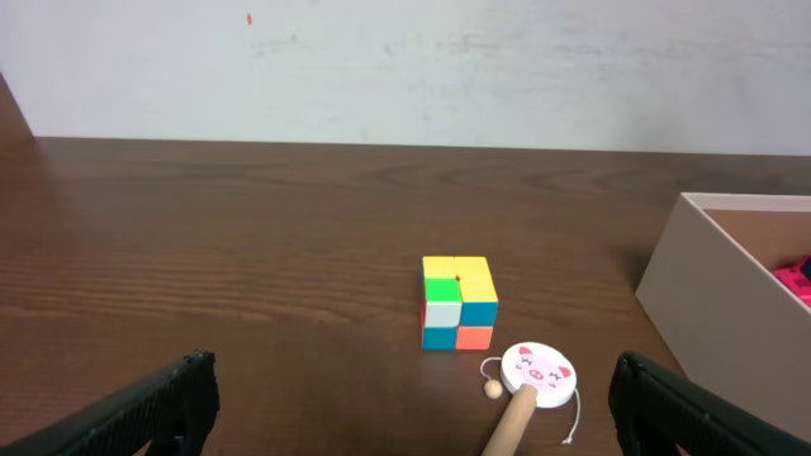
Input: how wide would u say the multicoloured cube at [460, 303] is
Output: Probably around 5.0 centimeters.
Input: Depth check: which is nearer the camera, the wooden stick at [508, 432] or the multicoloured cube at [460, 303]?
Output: The wooden stick is nearer the lens.
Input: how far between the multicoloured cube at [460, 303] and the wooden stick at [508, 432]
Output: That's roughly 8.3 centimeters.
